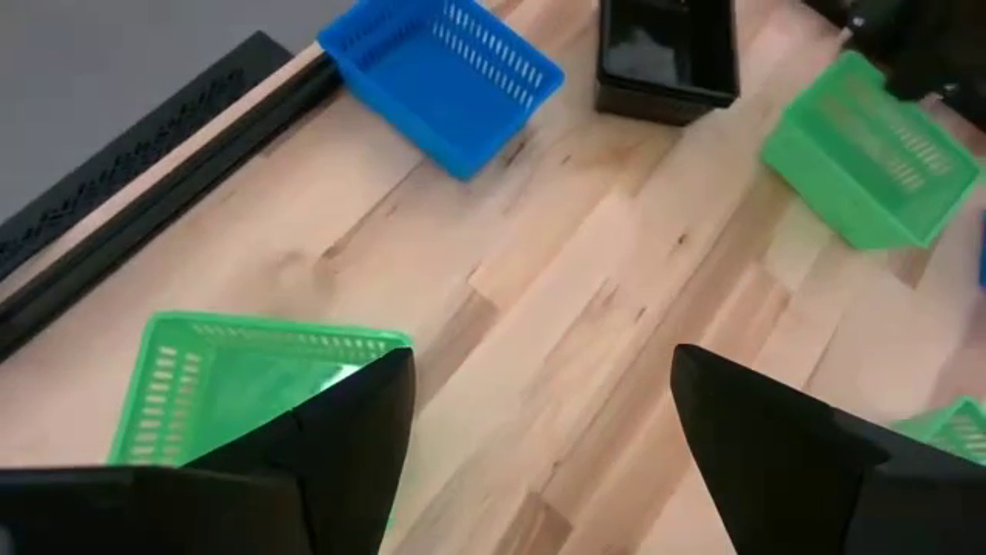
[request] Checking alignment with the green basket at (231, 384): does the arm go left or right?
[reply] left
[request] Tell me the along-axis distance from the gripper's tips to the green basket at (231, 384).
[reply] 19.5 centimeters
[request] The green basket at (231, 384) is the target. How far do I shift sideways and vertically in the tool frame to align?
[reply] left by 19.1 centimeters / down by 12.4 centimeters
